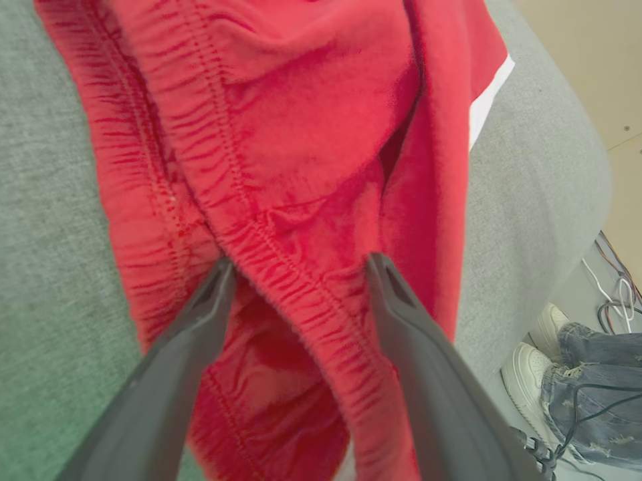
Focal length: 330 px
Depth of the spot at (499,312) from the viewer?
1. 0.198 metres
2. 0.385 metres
1. 0.198 metres
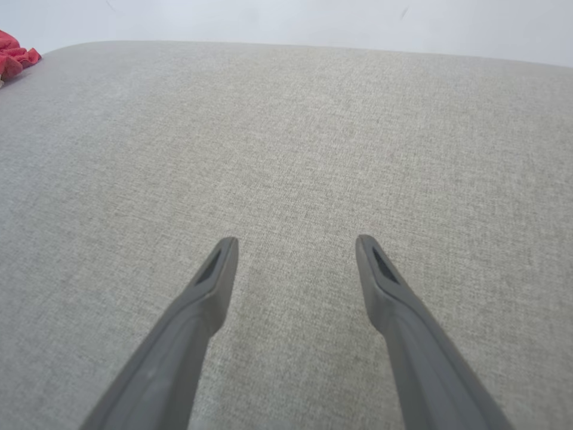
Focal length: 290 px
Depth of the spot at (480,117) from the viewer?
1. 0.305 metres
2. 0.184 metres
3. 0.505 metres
2. 0.184 metres
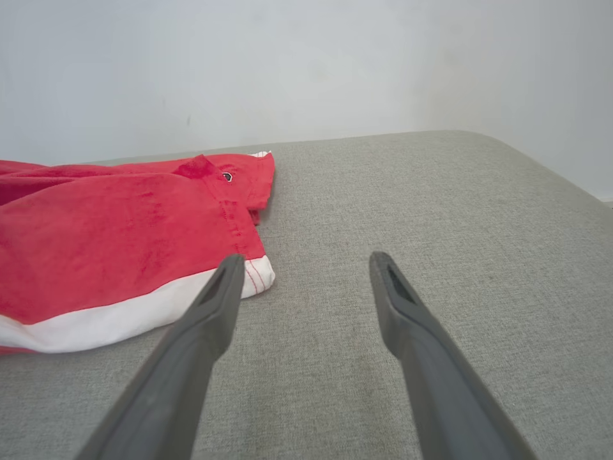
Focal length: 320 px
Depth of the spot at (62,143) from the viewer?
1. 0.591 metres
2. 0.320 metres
1. 0.591 metres
